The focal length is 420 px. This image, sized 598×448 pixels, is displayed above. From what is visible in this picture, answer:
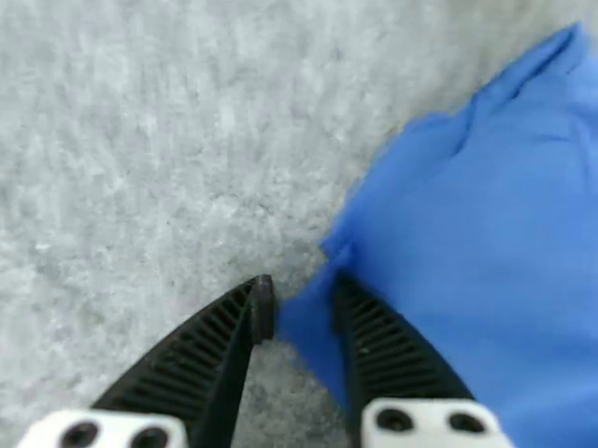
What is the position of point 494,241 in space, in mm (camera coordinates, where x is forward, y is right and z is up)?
(139, 67, -7)

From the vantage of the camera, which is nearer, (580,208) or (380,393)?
(380,393)

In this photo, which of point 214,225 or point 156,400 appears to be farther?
point 214,225

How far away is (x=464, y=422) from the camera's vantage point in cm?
7.4

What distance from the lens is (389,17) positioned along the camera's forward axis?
13.7cm

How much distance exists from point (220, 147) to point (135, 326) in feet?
0.216

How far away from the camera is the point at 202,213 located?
0.139 metres

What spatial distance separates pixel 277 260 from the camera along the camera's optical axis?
0.478ft

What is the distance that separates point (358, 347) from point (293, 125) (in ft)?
0.246

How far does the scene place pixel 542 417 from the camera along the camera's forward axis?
0.138 m

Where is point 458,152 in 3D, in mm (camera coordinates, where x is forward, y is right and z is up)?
(136, 54, 21)

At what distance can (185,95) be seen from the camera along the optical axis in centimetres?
13.3

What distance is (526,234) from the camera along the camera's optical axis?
0.141 m

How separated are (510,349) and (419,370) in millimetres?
70

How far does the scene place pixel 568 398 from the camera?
0.454ft

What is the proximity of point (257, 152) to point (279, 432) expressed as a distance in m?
0.099

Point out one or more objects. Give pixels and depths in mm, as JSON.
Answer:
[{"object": "blue shirt", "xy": [486, 233], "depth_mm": 138}]

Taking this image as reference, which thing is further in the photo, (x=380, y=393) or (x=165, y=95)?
(x=165, y=95)
